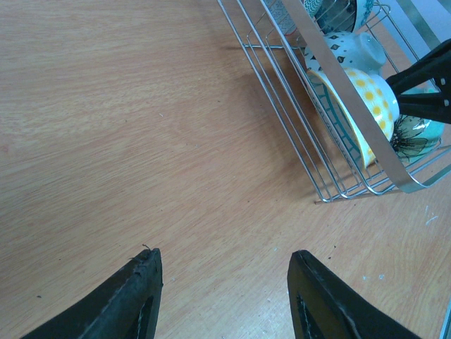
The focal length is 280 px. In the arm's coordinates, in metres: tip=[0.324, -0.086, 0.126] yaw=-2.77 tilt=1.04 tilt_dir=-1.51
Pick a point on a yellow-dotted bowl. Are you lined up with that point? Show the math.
Yellow-dotted bowl: pixel (377, 106)
Going straight down, the gripper lands at: (144, 291)
Offset right in the picture ~ 0.171 m
Offset up in the picture ~ 0.162 m
Picture right, in the arm's axes = (cos(yaw), sin(yaw)) = (cos(-2.77), sin(-2.77)) = (-0.932, -0.363)
Picture up, in the arm's axes = (-sin(yaw), cos(yaw)) = (0.363, -0.932)
Move = offset right * picture right + offset up * picture up = 0.171 * (-0.932, -0.363) + 0.162 * (0.363, -0.932) = (-0.101, -0.213) m
Goal = tip + move = (0.324, -0.086) + (-0.101, -0.213) = (0.223, -0.299) m
Distance to move = sqrt((-0.101)**2 + (-0.213)**2) = 0.236 m
Lined up (within 0.02 m)? 0.236 >= 0.02, so no
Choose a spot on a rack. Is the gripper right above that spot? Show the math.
Rack: pixel (368, 131)
Going straight down, the gripper lands at: (144, 291)
Offset right in the picture ~ 0.129 m
Offset up in the picture ~ 0.113 m
Picture right, in the arm's axes = (cos(yaw), sin(yaw)) = (cos(-2.77), sin(-2.77)) = (-0.932, -0.363)
Picture up, in the arm's axes = (-sin(yaw), cos(yaw)) = (0.363, -0.932)
Move = offset right * picture right + offset up * picture up = 0.129 * (-0.932, -0.363) + 0.113 * (0.363, -0.932) = (-0.079, -0.152) m
Goal = tip + move = (0.324, -0.086) + (-0.079, -0.152) = (0.245, -0.238) m
Distance to move = sqrt((-0.079)**2 + (-0.152)**2) = 0.171 m
Lined up (within 0.02 m)? 0.171 >= 0.02, so no
